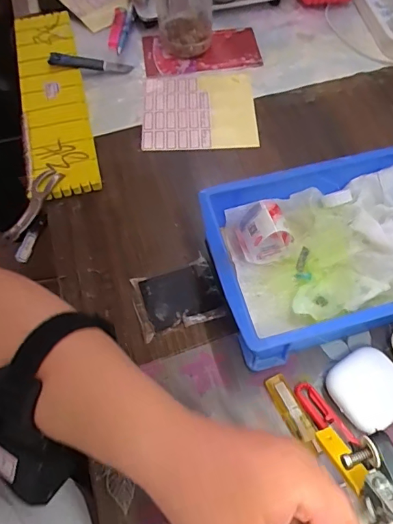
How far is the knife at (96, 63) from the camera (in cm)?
65.3
